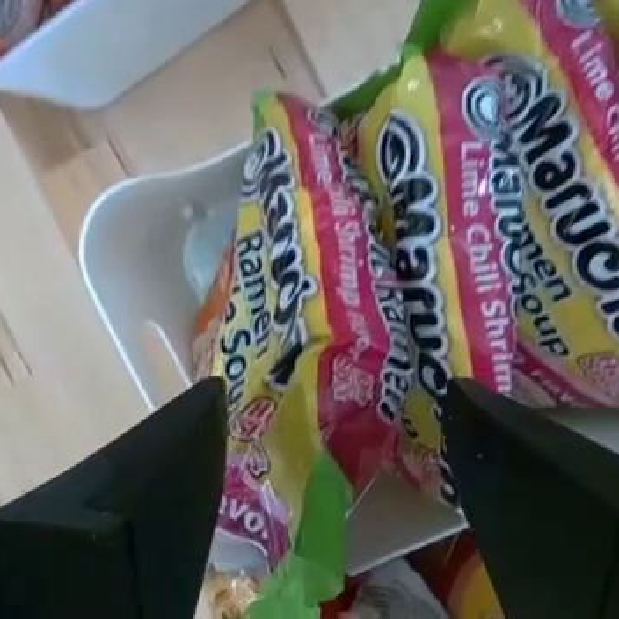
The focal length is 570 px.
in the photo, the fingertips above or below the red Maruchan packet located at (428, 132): below
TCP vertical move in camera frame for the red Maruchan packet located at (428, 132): up
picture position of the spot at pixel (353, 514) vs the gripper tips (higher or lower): lower
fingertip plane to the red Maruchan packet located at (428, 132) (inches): 1.7
